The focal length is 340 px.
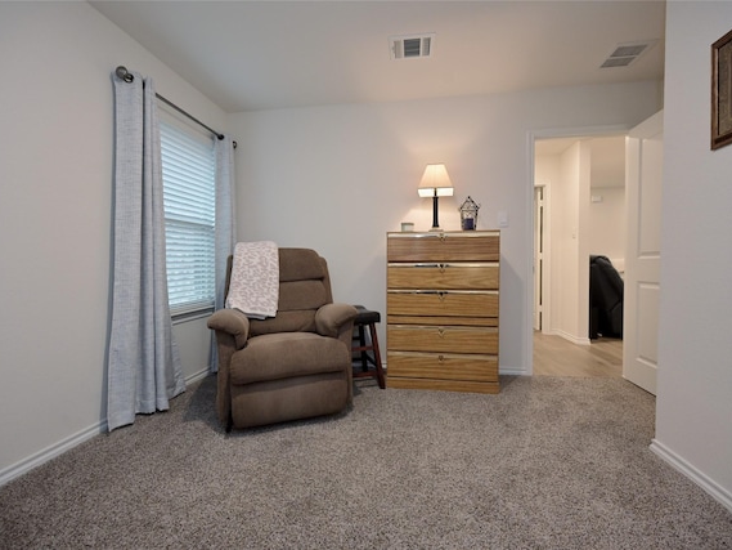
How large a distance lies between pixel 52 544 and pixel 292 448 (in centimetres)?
86

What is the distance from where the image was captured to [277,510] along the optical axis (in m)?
1.24

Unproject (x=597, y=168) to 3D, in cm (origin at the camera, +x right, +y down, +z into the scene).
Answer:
(345, -159, 503)

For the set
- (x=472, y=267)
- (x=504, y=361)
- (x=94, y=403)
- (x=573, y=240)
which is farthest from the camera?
(x=573, y=240)

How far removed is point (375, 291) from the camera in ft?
9.78

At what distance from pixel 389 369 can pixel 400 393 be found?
19 centimetres

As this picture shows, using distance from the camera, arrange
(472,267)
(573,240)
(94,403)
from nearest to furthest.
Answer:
1. (94,403)
2. (472,267)
3. (573,240)

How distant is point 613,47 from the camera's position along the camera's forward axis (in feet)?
7.08

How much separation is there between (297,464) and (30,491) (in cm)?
105

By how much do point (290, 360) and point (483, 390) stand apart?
1.39 meters

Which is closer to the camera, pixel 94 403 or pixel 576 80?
pixel 94 403

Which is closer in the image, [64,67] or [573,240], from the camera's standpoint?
[64,67]

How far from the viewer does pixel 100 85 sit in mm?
1864

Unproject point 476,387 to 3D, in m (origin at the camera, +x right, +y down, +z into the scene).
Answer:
(0.78, 0.78, 2.37)

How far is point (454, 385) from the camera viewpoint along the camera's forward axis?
2393 mm

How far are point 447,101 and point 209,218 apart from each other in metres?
2.24

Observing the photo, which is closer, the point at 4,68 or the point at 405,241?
the point at 4,68

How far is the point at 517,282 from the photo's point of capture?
2.77 m

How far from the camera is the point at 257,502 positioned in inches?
50.3

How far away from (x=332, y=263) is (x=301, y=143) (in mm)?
1111

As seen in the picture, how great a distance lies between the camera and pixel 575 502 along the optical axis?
1.27m

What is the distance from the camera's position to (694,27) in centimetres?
141

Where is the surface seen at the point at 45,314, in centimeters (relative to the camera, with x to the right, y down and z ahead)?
(-150, 19, 159)
